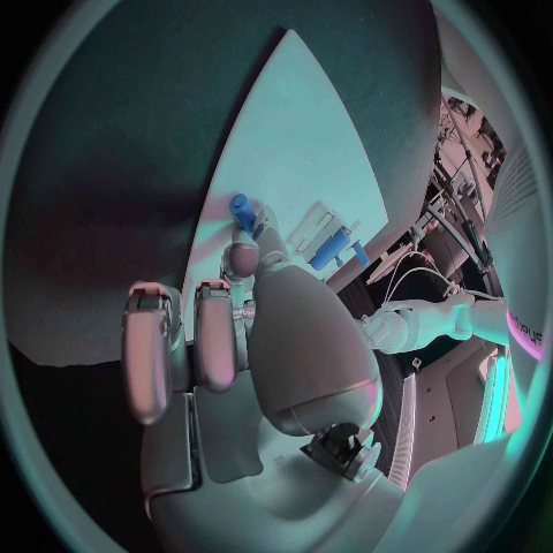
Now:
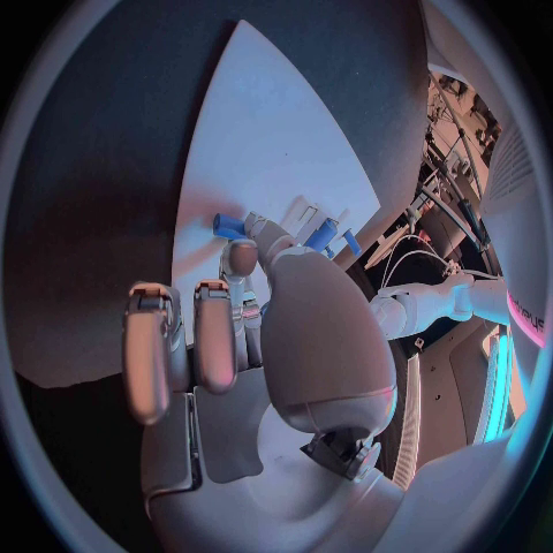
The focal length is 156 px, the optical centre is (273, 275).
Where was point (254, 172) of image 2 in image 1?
[282, 173]
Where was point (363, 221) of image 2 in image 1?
[372, 234]
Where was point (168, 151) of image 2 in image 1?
[206, 139]
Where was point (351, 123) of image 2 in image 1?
[370, 139]
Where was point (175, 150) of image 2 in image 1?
[213, 139]
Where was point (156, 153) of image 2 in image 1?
[193, 139]
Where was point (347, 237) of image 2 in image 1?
[356, 248]
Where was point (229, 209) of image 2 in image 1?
[255, 206]
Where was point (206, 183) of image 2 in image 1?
[238, 177]
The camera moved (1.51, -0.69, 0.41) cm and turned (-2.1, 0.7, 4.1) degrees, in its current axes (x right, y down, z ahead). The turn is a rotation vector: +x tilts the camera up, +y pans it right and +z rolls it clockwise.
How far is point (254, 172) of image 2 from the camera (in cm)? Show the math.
Match in image 1: (282, 173)
Lens distortion: too large to triangulate
Estimated depth ≈ 10.5 cm
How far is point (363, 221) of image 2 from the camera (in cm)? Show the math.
Match in image 1: (372, 234)
Lens distortion: too large to triangulate
Estimated depth ≈ 31.4 cm
